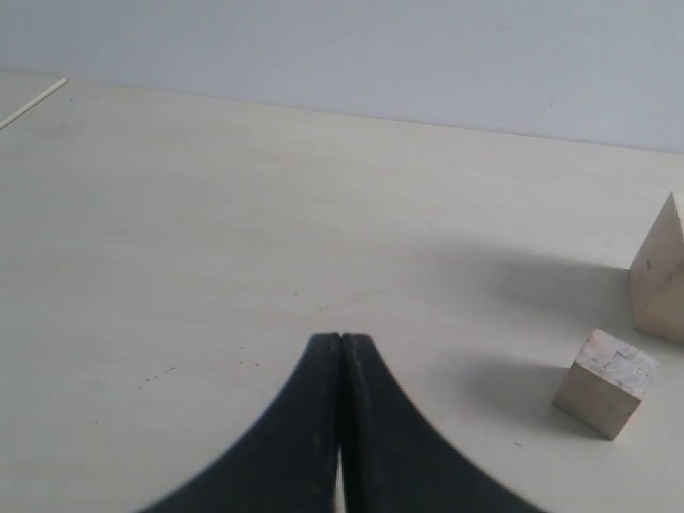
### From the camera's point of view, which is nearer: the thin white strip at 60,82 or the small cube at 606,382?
the small cube

